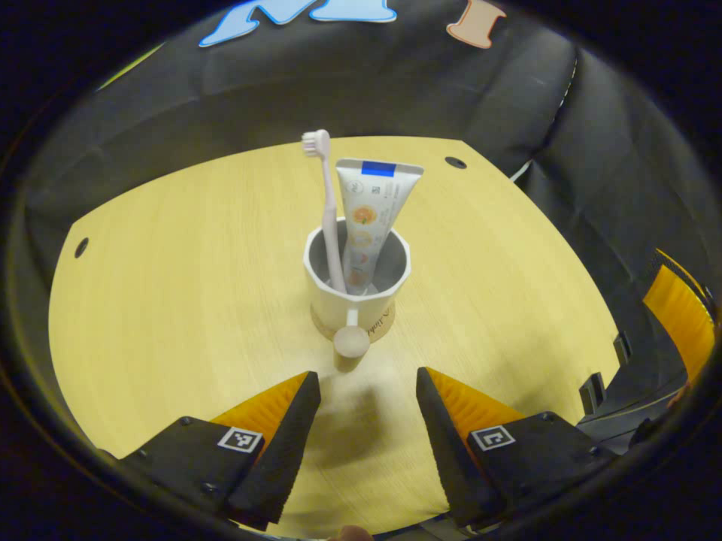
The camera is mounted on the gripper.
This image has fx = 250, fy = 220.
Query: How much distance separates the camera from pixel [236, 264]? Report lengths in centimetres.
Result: 28.9 cm
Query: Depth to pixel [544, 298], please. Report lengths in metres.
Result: 0.337 m
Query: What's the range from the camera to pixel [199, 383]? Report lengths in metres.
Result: 0.198 m
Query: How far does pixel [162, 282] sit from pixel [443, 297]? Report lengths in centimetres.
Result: 38.9 cm
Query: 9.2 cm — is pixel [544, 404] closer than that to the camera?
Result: No
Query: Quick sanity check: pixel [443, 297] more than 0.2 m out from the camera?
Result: Yes
